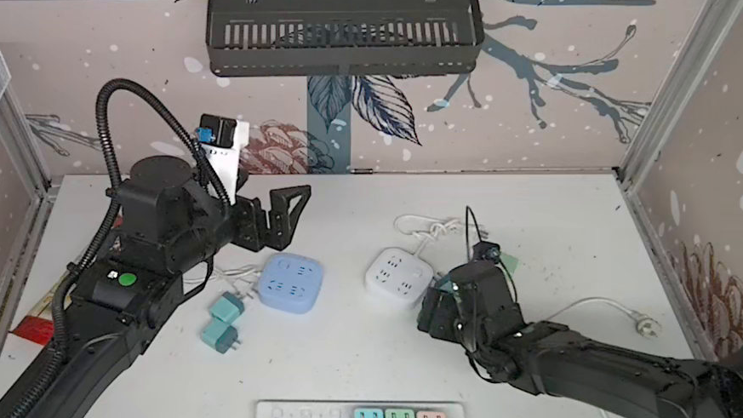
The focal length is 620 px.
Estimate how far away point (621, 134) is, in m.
1.205
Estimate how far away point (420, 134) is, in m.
1.216
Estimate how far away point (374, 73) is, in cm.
111.5
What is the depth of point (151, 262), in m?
0.590
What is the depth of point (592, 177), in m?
1.235
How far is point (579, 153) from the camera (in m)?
1.236
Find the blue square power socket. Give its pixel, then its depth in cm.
(293, 283), 104.2 cm
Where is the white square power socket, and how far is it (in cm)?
(405, 276), 104.4 cm
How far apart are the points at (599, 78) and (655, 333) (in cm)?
45.1
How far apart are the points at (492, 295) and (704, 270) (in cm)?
54.6
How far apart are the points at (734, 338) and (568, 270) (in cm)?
26.0
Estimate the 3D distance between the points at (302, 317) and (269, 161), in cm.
37.3
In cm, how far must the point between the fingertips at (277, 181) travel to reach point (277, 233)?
10.1
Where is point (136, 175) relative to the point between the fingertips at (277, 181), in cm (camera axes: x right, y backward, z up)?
-12.3, 18.4, -0.9
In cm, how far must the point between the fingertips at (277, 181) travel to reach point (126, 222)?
23.2
